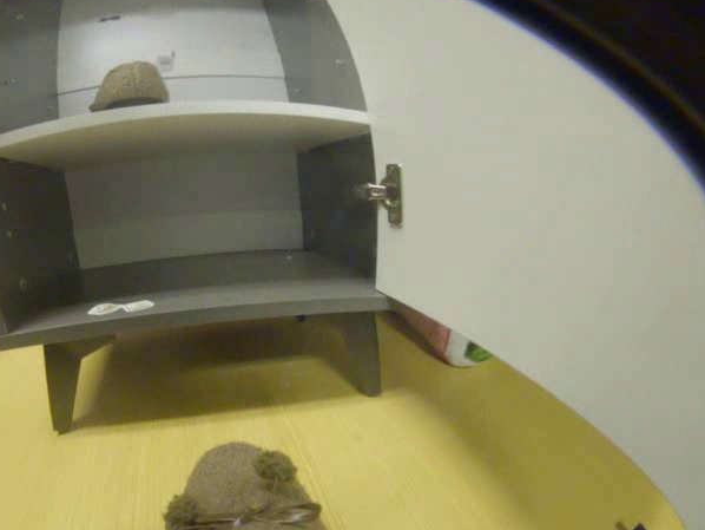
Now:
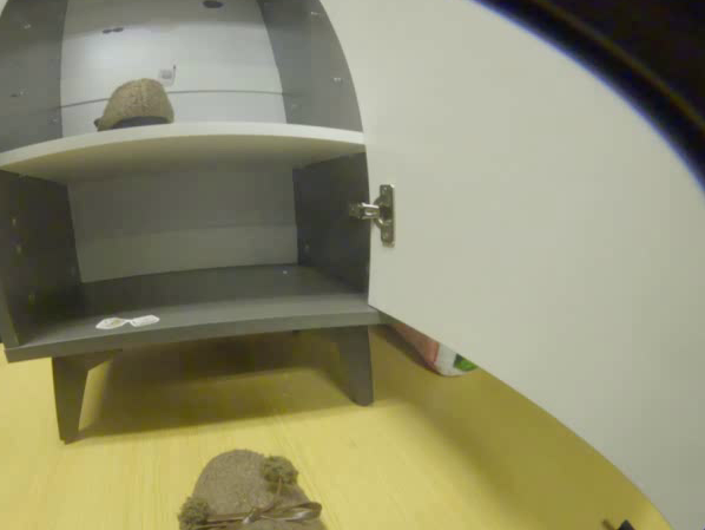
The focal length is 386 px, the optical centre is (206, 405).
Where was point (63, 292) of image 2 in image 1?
[57, 278]
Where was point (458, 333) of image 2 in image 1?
[467, 320]
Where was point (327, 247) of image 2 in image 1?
[333, 231]
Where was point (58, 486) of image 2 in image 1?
[50, 479]
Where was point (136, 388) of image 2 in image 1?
[132, 378]
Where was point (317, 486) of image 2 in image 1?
[319, 481]
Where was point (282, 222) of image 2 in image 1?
[286, 206]
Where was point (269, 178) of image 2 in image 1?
[271, 162]
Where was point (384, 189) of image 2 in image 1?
[391, 169]
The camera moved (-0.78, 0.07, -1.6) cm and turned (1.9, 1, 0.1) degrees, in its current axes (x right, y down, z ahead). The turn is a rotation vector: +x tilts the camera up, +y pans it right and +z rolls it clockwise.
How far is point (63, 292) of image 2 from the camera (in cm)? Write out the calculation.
Match in image 1: (57, 278)
Lens distortion: too large to triangulate
Depth ≈ 43.3 cm
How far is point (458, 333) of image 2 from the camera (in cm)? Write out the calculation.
Match in image 1: (467, 320)
Lens distortion: too large to triangulate
Depth ≈ 22.3 cm
